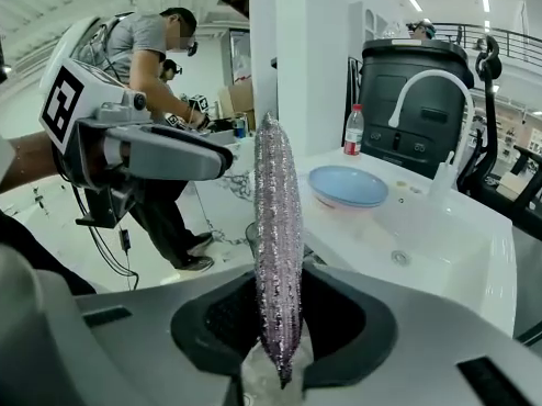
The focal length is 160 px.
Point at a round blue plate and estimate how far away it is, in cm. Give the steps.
Location: (349, 187)
Edges: (309, 183), (388, 190)
Size in pixels = √((388 − 309)² + (190 − 183)²) = 79 px
Actual size ≈ 24.6 cm
Distance from the camera = focal length × actual size / size in pixels = 160 × 24.6 / 79 = 49.8 cm
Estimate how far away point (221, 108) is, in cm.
172.4
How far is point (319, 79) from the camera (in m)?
0.591
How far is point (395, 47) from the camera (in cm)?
54.9
